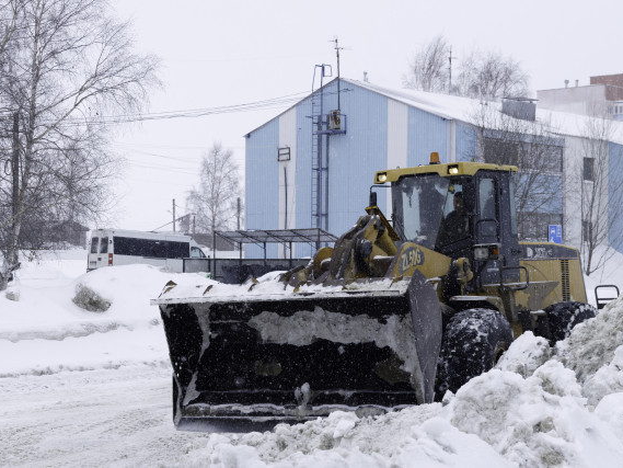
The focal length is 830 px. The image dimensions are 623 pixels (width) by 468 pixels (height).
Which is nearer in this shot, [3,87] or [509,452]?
[509,452]

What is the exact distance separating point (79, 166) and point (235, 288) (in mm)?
12803

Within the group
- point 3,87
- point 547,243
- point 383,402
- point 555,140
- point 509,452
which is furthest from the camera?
point 555,140

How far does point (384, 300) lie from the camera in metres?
5.79

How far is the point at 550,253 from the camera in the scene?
9.22m

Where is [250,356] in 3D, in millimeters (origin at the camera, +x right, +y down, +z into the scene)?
(-465, 931, 6312)

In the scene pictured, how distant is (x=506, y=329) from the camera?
6.57 meters

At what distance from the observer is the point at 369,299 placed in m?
5.84

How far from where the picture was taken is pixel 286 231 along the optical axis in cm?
2600

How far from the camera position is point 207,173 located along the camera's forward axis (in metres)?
62.0

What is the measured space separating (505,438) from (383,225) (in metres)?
3.12

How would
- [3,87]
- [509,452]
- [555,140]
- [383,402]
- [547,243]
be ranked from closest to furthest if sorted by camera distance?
[509,452] < [383,402] < [547,243] < [3,87] < [555,140]

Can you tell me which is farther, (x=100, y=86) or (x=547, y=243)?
(x=100, y=86)

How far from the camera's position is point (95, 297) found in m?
14.7

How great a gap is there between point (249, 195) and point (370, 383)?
3164 cm

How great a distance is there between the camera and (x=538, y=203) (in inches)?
1147

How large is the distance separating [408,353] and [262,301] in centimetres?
112

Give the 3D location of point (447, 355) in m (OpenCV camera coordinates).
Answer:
(1.01, 0.90, 6.19)

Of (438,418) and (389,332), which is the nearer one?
(438,418)

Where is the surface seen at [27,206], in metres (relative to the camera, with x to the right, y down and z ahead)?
(-5.93, -0.57, 17.39)

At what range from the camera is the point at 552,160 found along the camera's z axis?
2820 centimetres

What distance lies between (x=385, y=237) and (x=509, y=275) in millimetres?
1693

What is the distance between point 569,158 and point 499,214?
27.8 m
